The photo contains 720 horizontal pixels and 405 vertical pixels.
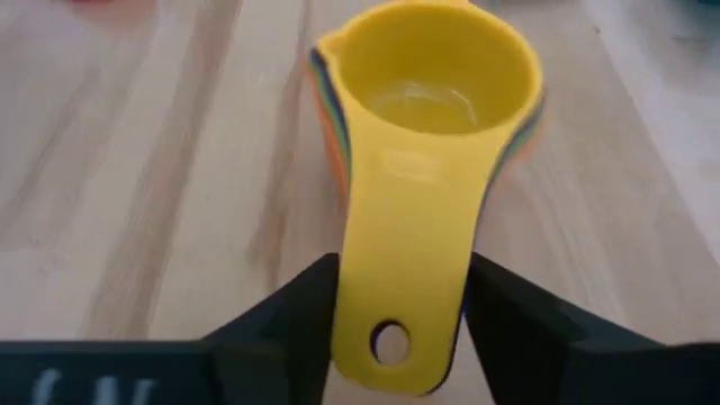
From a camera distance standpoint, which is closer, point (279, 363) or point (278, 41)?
point (279, 363)

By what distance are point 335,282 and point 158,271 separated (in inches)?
3.67

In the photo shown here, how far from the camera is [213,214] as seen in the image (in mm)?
160

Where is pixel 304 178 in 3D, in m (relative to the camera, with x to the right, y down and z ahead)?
(-0.027, -0.012, 0.171)

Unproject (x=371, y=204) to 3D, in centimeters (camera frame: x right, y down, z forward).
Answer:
(0.3, 0.0, 9.5)

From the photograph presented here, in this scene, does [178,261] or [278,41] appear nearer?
[178,261]

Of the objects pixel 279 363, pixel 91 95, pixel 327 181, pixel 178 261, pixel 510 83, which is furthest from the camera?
pixel 91 95

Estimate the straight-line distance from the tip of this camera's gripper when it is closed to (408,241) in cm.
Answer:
2.1

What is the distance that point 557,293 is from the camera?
0.476ft

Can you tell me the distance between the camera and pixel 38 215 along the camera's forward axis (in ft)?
0.519

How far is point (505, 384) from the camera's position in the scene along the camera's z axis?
7.8 cm

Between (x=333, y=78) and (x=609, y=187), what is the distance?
142 mm

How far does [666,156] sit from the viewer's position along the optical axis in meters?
0.181

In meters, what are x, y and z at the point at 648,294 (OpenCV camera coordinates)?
(0.116, 0.036, 0.145)

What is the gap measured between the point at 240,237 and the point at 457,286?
3.98 inches

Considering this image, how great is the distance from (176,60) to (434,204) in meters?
0.193

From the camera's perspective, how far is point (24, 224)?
0.512 feet

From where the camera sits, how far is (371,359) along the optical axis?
8.6 cm

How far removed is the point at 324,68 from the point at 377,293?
7.8 centimetres

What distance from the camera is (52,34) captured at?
22.0 centimetres

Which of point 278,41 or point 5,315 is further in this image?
point 278,41

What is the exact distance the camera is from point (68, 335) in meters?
0.133

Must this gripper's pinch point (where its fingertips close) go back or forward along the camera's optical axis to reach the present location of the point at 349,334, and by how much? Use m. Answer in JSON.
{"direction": "back", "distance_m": 0.022}

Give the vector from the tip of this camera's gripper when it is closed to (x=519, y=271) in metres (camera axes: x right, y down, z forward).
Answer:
(0.054, 0.009, 0.040)

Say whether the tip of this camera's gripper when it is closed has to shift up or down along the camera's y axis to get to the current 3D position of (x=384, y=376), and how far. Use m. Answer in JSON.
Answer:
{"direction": "down", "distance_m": 0.022}

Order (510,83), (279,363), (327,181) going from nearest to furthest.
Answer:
(279,363)
(510,83)
(327,181)

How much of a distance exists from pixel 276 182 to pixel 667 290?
17.2 cm
